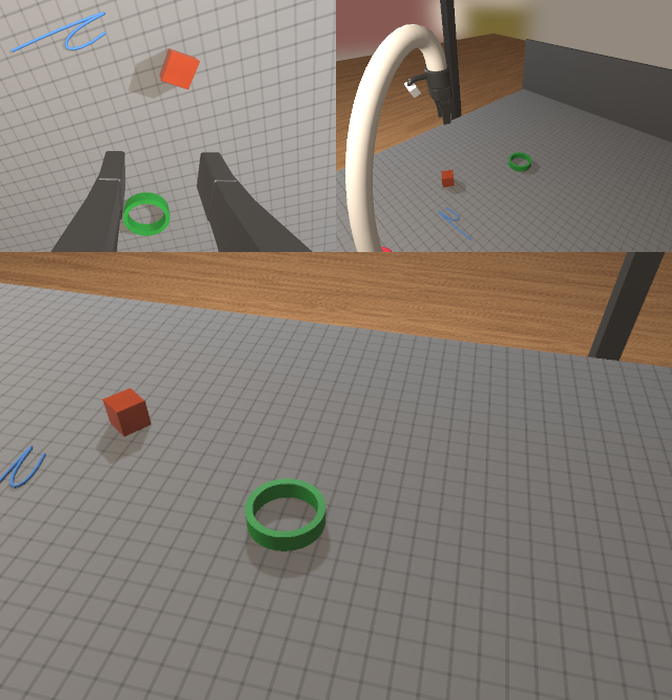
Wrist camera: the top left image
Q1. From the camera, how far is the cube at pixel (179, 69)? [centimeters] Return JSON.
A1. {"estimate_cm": 35}

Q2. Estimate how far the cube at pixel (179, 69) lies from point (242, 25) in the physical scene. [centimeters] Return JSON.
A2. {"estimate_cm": 11}

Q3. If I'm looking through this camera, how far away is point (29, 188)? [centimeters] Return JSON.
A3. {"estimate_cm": 45}

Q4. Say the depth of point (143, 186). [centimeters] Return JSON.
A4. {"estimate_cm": 48}

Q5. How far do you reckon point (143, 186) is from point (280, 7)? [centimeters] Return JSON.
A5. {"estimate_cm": 36}

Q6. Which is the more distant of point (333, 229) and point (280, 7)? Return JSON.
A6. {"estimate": "point (333, 229)"}

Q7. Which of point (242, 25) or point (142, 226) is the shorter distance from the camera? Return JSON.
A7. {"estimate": "point (242, 25)"}

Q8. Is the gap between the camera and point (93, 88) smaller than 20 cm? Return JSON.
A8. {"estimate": false}

